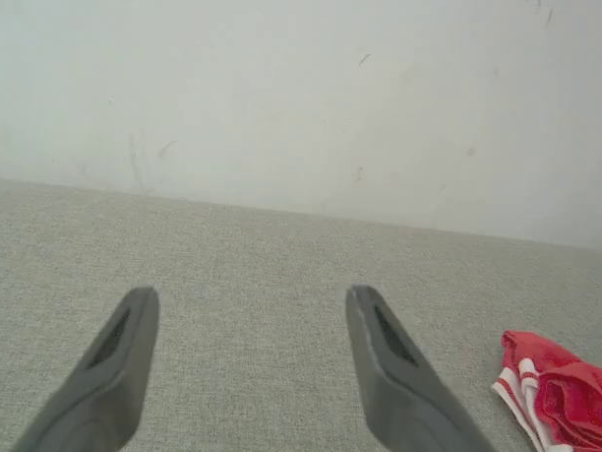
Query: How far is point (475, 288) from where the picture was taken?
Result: approx. 35.5 centimeters
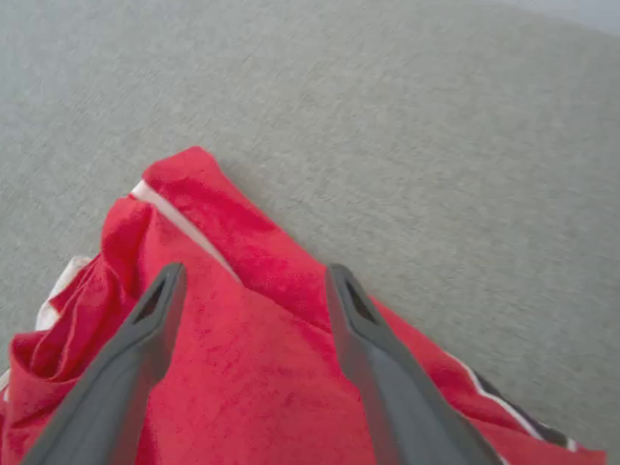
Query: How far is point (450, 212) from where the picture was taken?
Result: approx. 19.1 centimeters
